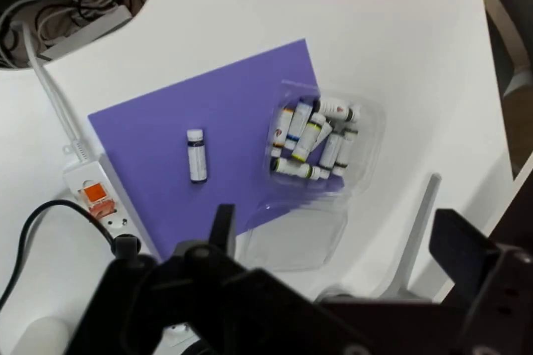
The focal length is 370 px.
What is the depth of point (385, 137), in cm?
63.9
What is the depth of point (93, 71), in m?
0.469
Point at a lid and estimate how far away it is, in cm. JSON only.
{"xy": [295, 241], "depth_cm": 64.4}
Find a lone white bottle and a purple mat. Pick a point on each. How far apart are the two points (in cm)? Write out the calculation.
Lone white bottle: pixel (197, 156), depth ≈ 51.7 cm
Purple mat: pixel (240, 96), depth ≈ 53.6 cm
Difference across the image ≈ 10.7 cm
Depth difference = 53.6 − 51.7 = 1.9 cm
Straight-line distance = √(difference across the image² + depth difference²) = √(10.7² + 1.9²) = 10.9 cm
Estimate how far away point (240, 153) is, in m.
0.560
